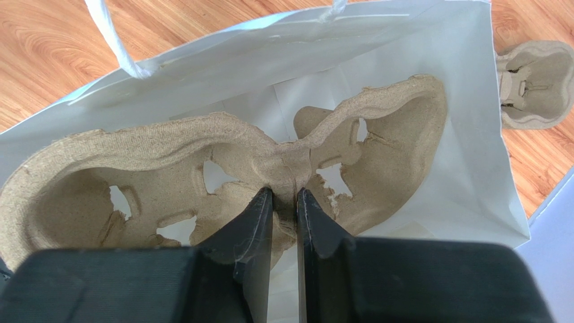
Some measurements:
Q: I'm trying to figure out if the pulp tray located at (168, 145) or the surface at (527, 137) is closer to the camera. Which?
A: the pulp tray located at (168, 145)
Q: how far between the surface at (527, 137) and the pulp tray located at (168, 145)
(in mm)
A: ~528 mm
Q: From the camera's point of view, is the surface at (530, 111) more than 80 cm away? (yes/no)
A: no
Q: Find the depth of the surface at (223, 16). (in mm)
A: ~351 mm
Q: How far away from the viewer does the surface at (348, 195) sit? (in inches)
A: ~7.4 in
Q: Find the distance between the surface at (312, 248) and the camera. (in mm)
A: ~73 mm
